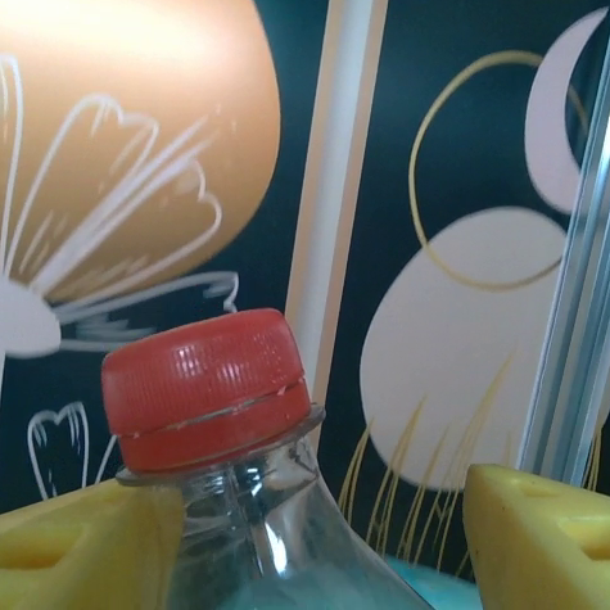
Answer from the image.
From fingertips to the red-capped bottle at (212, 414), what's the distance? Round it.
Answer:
1 in.
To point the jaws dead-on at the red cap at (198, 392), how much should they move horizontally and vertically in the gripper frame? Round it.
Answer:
Left by 1 in, up by 1 in.
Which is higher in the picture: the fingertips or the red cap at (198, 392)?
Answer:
The red cap at (198, 392).
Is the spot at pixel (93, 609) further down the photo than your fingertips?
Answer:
Yes.
